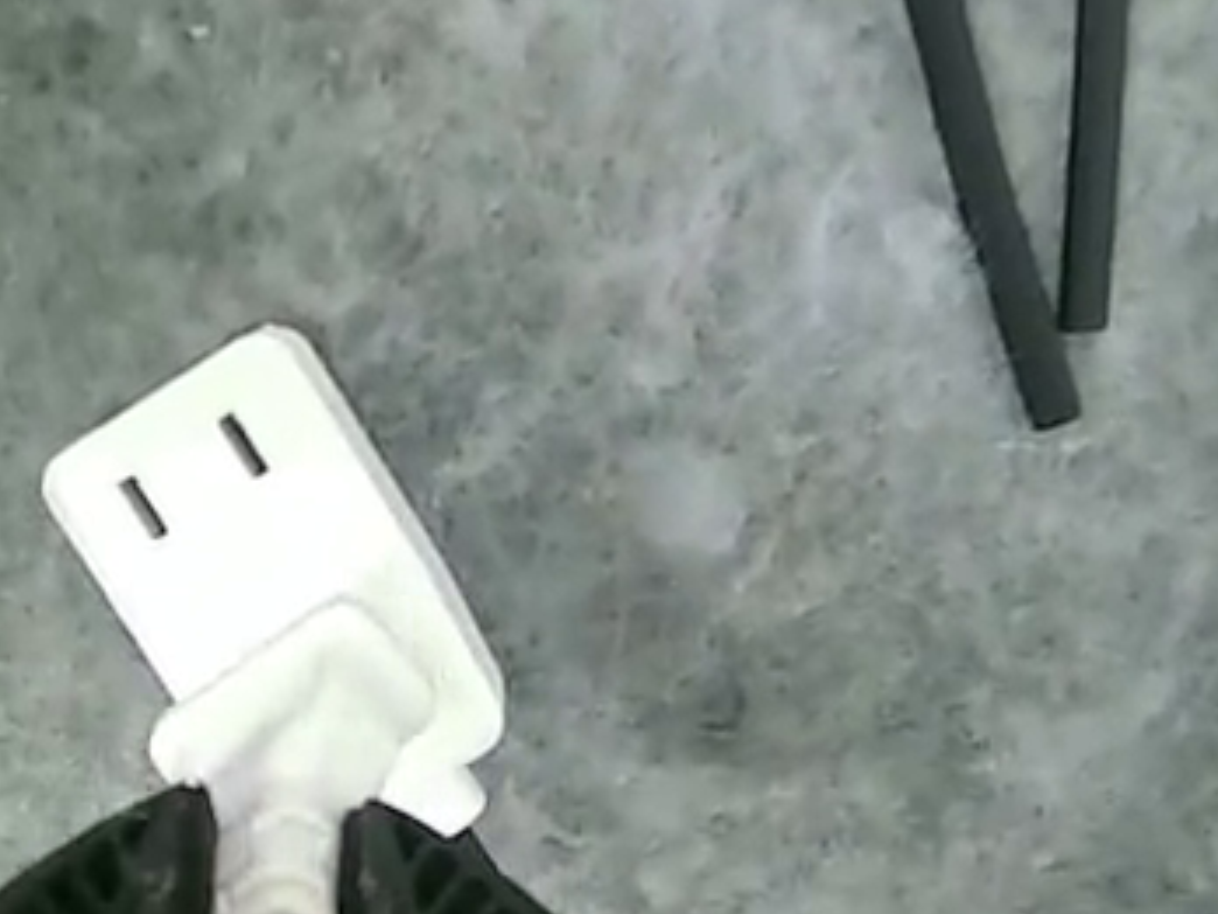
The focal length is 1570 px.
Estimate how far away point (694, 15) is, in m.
0.165
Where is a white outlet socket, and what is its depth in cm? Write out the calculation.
Location: (225, 530)
Endpoints: (171, 697), (428, 532)
Size in pixels = sqrt((428 - 171)^2 + (697 - 532)^2) = 305 px
Real size: about 3.2 cm
Depth = focal length * real size / size in pixels = 1570 * 3.2 / 305 = 16.5 cm
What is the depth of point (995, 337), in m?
0.177
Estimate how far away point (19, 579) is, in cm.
18.0
